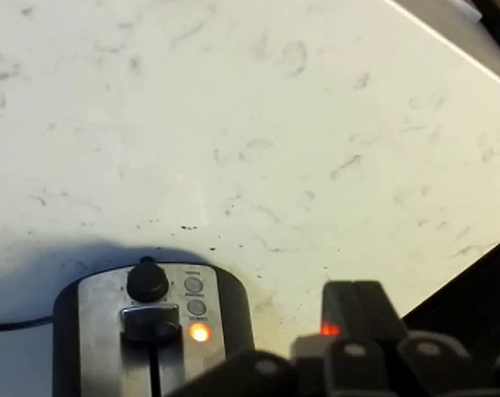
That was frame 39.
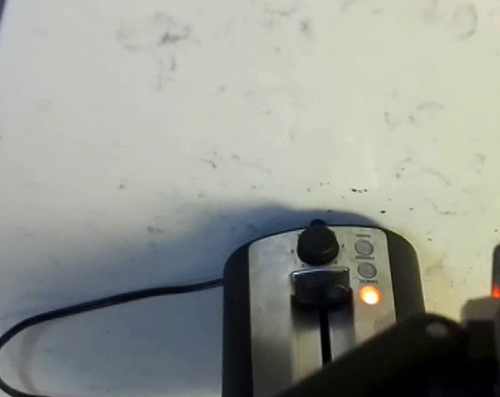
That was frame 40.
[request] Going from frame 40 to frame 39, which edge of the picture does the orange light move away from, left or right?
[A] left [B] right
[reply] B
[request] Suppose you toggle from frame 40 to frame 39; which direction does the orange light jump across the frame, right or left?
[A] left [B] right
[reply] A
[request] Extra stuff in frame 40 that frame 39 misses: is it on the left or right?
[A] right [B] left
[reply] B
